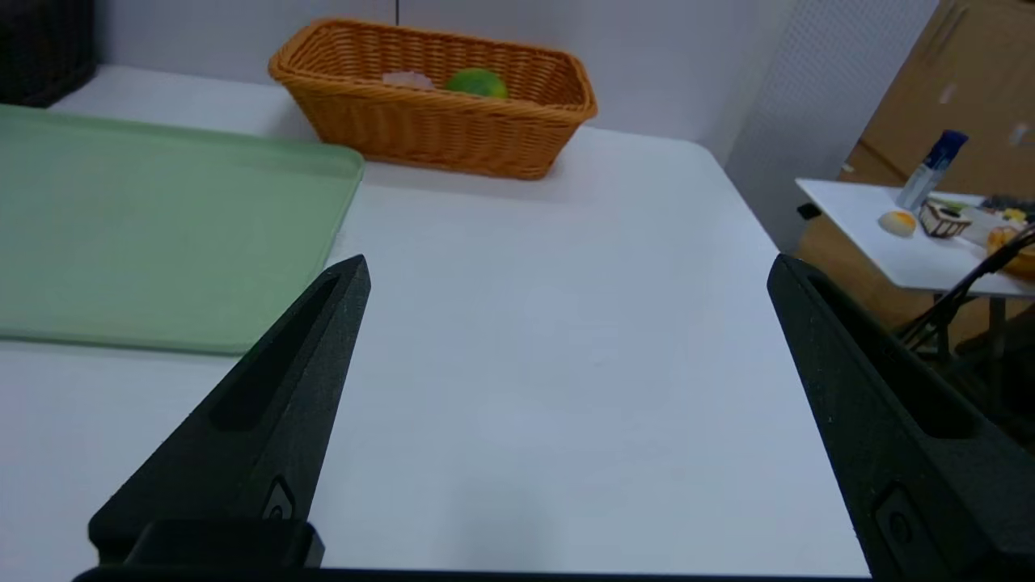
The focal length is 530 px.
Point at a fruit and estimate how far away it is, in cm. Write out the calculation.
Location: (479, 79)
Edges: (452, 77), (505, 86)
Size in pixels = √((505 − 452)² + (86 − 77)²) = 54 px
True size ≈ 6.0 cm
Depth = focal length × true size ÷ size in pixels = 530 × 6.0 ÷ 54 = 58.9 cm
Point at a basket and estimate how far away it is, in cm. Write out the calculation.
Location: (433, 128)
Edges: (273, 77), (585, 120)
Size in pixels = √((585 − 273)² + (120 − 77)²) = 315 px
True size ≈ 26.7 cm
Depth = focal length × true size ÷ size in pixels = 530 × 26.7 ÷ 315 = 44.9 cm
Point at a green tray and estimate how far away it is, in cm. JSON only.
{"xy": [171, 223], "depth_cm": 37.7}
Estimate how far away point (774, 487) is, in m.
0.292
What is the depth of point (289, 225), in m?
0.398
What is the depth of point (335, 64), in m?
0.556
